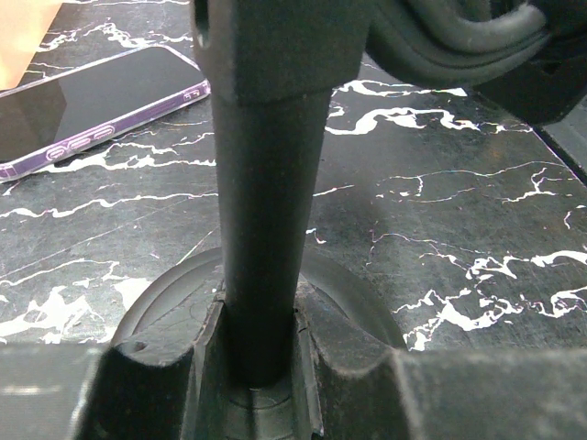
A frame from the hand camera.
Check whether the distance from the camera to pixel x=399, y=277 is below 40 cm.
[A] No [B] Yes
[B]
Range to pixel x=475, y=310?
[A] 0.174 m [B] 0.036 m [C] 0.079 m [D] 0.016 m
[A]
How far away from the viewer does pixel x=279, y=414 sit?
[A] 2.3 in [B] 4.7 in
[B]
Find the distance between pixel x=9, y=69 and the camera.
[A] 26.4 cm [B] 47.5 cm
[A]
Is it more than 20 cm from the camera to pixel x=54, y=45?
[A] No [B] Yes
[B]
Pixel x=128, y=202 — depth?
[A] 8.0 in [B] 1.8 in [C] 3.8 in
[A]
